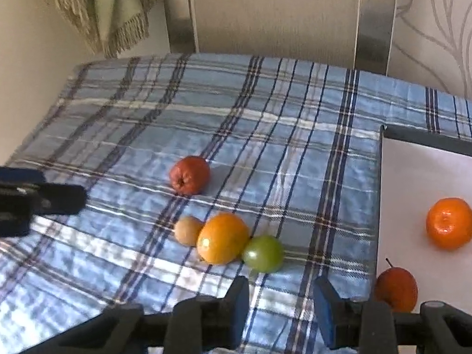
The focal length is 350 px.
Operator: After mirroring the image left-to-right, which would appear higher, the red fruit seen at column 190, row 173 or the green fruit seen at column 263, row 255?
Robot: the red fruit
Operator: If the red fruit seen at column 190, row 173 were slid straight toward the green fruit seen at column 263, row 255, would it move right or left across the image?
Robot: right
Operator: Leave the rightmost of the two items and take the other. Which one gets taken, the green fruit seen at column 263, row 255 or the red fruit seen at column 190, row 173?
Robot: the red fruit
